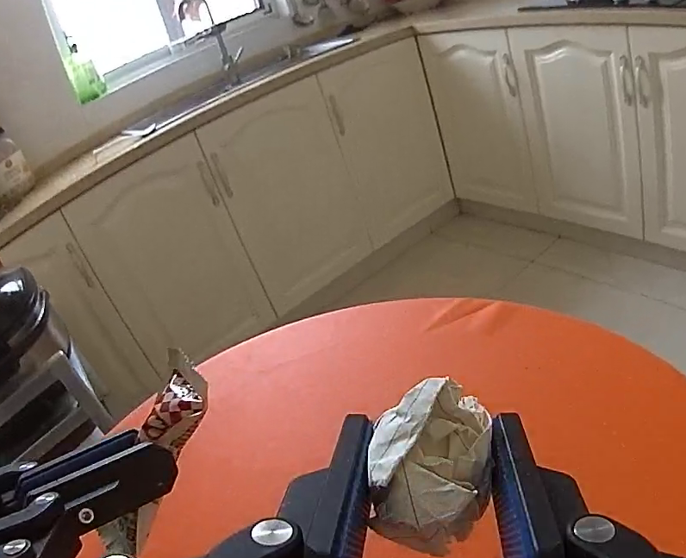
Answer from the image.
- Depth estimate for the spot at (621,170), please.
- That's 53.8 in.
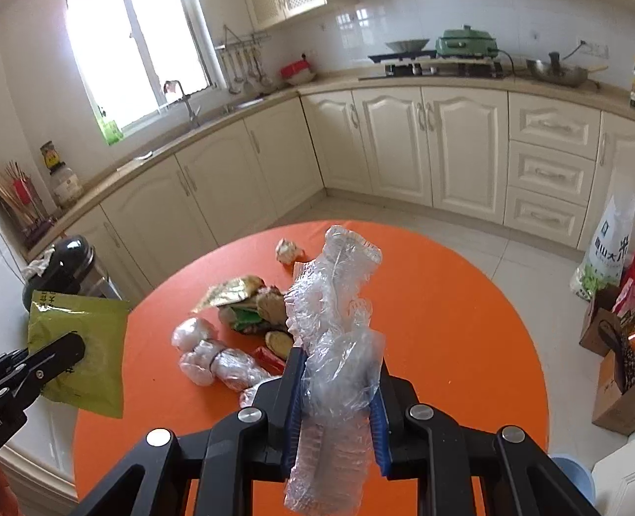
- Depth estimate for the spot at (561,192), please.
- That's 38.5 in.
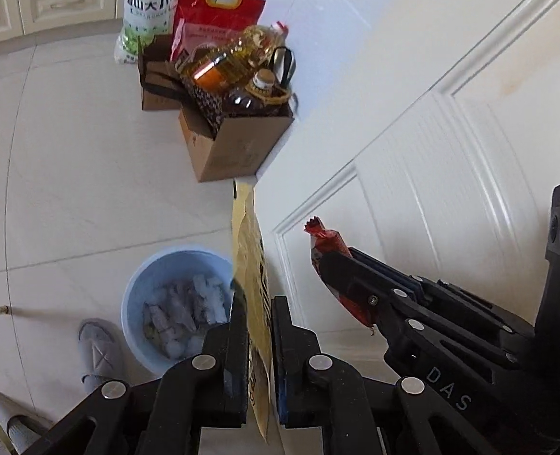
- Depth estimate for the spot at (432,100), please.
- That's 9.3 in.
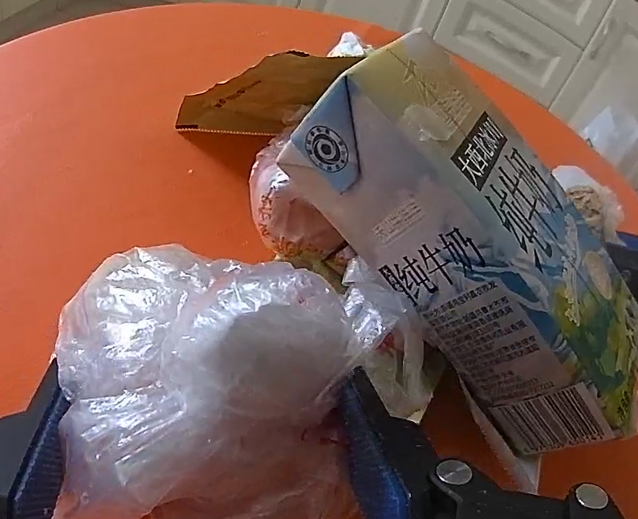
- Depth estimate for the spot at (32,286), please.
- That's 6.1 in.
